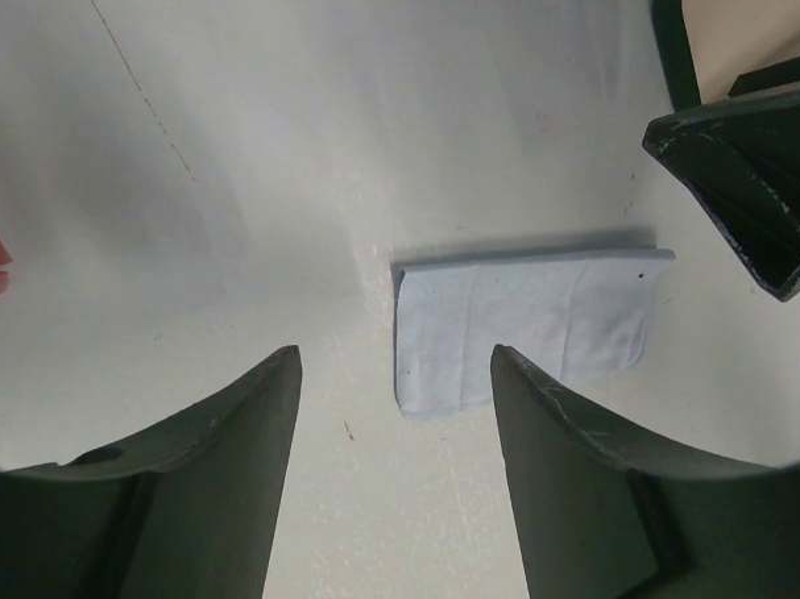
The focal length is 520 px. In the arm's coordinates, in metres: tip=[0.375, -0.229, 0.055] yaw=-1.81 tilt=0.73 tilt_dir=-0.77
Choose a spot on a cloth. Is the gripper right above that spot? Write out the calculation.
Cloth: at (572, 310)
Where the gripper would land: (347, 309)
Gap right in the picture ≈ 0.105 m
Gap up in the picture ≈ -0.014 m
Picture right, in the arm's axes = (cos(yaw), sin(yaw)) = (cos(-1.81), sin(-1.81)) = (-0.237, -0.972)
Picture up, in the arm's axes = (-sin(yaw), cos(yaw)) = (0.972, -0.237)
Move = gap right · picture right + gap up · picture up = 0.105 · (-0.237, -0.972) + (-0.014) · (0.972, -0.237) = (-0.038, -0.099) m
Goal = tip + move = (0.375, -0.229) + (-0.038, -0.099) = (0.337, -0.328) m
Distance to move = √((-0.038)² + (-0.099)²) = 0.106 m
Lined up (within 0.02 m)? 0.106 ≥ 0.02, so no
